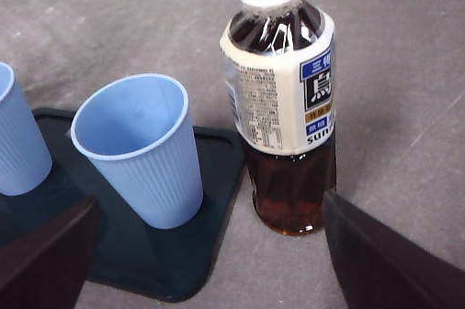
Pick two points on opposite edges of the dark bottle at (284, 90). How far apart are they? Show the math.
Real size ≈ 5.7 cm
Edges: (229, 91), (334, 90)
Apparent size = √((334 - 229)² + (91 - 90)²) = 105 px
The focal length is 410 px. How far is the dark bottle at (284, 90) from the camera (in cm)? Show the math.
Distance = focal length × real size / apparent size = 410 × 5.7 / 105 = 22.3 cm
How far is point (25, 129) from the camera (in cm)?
35.3
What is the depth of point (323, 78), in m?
0.213
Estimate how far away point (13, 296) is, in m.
0.079
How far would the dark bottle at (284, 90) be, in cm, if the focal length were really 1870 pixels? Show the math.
Distance = focal length × real size / apparent size = 1870 × 5.7 / 105 = 101.5 cm
